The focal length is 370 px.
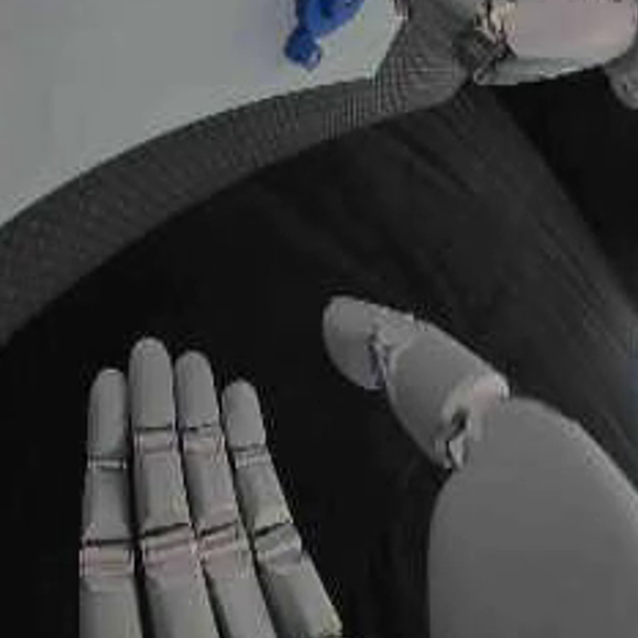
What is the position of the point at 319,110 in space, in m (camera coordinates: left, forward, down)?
(0.002, 0.366, -0.171)

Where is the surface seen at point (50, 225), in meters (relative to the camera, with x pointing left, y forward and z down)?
(0.145, 0.175, -0.049)

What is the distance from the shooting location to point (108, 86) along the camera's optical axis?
15.6 cm

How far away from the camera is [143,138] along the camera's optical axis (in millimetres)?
200

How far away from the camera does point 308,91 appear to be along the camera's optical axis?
0.322m

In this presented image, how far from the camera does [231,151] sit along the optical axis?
0.292m

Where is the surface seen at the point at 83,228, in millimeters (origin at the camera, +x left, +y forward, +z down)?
(140, 200, -50)

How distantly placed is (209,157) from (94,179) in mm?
99

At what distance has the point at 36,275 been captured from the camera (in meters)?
0.183

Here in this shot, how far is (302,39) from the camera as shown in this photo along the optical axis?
0.240 metres

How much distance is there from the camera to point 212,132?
254 millimetres

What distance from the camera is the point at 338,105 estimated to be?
0.391m

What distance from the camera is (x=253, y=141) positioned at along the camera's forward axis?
0.306m
